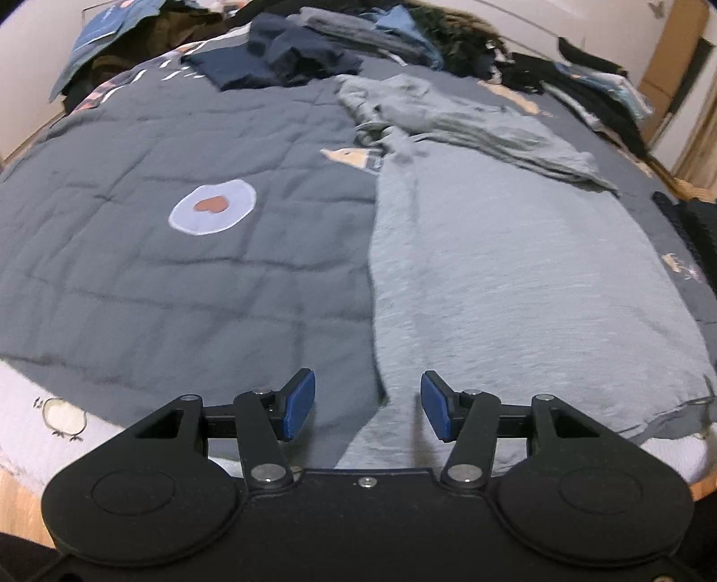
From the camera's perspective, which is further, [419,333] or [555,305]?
[555,305]

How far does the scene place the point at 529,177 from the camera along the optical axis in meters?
0.385

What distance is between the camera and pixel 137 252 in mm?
195

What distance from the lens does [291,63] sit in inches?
15.91

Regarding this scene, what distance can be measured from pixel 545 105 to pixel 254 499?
119.9 cm

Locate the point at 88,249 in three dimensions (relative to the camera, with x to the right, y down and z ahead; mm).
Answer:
(-212, -34, 187)

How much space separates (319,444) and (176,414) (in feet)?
0.302

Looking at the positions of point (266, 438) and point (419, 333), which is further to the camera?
point (419, 333)

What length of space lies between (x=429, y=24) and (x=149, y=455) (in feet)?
3.350

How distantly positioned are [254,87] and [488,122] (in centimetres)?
35.6

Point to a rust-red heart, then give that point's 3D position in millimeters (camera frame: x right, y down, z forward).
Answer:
[213, 206], at (-120, -68, 234)

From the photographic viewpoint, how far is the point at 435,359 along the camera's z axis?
0.197 metres

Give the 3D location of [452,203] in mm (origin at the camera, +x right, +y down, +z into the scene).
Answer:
(80, -85, 301)

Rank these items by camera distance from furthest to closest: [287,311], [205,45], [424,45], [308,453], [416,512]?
1. [424,45]
2. [205,45]
3. [287,311]
4. [308,453]
5. [416,512]

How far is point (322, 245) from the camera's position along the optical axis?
9.18 inches

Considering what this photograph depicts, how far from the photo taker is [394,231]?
25.7 centimetres

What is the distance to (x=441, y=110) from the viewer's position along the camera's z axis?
0.406 meters

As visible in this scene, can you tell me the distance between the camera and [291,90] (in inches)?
16.14
